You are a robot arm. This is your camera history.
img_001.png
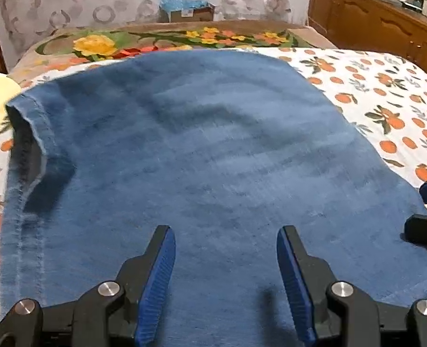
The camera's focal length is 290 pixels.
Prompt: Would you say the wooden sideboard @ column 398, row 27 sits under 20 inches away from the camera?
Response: no

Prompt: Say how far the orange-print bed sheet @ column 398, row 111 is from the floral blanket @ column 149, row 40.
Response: approx. 41.6 inches

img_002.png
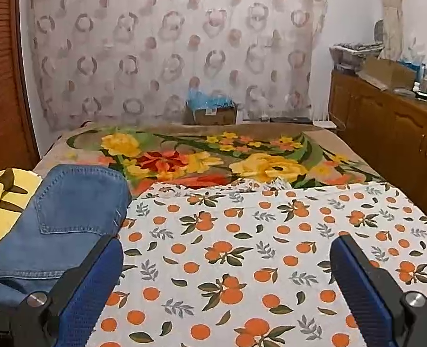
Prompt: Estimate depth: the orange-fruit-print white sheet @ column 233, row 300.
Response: approx. 12.5 inches

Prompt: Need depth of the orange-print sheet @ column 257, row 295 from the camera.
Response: approx. 12.6 inches

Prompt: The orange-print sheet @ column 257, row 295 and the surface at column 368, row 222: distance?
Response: approx. 9.2 inches

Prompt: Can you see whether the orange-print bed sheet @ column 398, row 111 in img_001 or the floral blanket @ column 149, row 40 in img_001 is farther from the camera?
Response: the floral blanket

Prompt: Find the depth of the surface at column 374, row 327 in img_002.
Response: approx. 2.8 inches

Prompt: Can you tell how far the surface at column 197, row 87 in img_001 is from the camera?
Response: approx. 7.8 inches

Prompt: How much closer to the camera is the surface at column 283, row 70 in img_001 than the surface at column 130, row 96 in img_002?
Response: 69.9 inches

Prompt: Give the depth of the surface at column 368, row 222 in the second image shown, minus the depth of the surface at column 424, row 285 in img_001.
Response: 12.1 inches

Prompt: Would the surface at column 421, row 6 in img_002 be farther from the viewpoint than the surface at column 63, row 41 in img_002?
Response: no

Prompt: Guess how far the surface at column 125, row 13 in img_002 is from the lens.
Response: approx. 68.3 inches

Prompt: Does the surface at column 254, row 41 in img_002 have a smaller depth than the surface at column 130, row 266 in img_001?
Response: no

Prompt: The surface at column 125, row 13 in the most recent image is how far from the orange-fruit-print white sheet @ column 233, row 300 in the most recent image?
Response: approx. 78.2 inches

